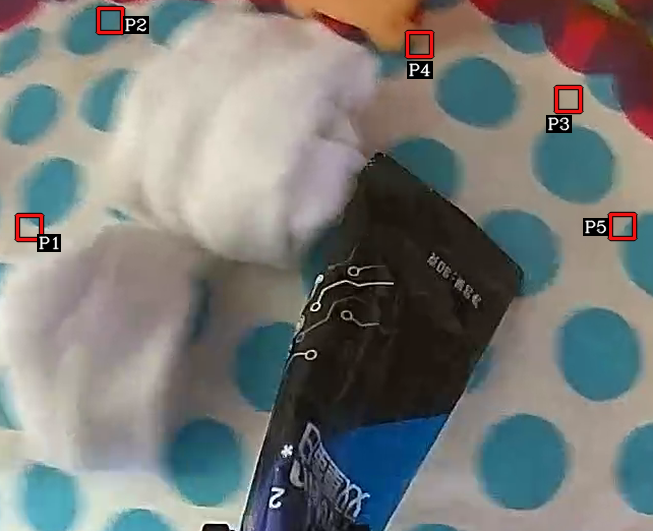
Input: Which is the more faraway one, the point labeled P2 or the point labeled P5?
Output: The point labeled P2
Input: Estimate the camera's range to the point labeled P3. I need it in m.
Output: About 0.184 metres
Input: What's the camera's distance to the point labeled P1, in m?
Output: About 0.213 metres
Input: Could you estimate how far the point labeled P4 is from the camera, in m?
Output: About 0.198 metres
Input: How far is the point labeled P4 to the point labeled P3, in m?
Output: About 0.051 metres
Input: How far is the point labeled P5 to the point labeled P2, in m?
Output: About 0.200 metres
